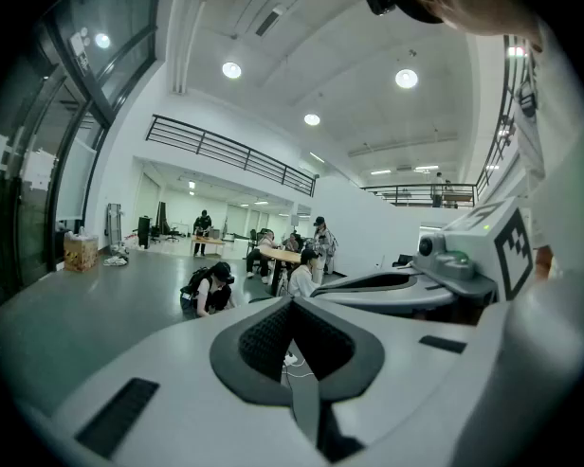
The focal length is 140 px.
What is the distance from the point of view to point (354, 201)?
4.786m

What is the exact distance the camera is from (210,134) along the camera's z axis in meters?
3.638

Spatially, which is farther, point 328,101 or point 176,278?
point 328,101

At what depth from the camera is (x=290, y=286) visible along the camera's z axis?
1844 mm

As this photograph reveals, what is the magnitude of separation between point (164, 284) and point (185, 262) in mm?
1398

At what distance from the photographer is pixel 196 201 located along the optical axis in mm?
7259

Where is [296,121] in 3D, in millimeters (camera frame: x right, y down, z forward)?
(187, -4818, 5213)

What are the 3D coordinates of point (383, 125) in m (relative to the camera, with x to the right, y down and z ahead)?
(3.940, -4.625, 4.627)

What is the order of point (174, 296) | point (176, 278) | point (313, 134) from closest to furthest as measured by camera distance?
point (174, 296)
point (176, 278)
point (313, 134)

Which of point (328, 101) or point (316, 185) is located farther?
point (316, 185)

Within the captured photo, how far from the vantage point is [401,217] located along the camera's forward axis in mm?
3678

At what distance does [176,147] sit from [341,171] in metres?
7.795

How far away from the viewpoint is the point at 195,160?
346.1 cm

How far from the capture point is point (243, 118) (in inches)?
167.83

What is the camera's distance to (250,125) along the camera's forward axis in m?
4.481

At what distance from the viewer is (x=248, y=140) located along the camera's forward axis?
4524mm

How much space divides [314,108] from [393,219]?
515.2 cm

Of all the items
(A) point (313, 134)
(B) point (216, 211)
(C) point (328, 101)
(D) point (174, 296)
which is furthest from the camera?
(B) point (216, 211)

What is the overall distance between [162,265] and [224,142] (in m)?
4.040

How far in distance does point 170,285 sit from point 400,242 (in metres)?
5.549

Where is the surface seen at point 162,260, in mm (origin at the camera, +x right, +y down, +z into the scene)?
(-3264, 691, 2870)

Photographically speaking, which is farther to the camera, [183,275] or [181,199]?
[181,199]

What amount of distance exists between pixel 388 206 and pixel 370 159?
5.119 meters
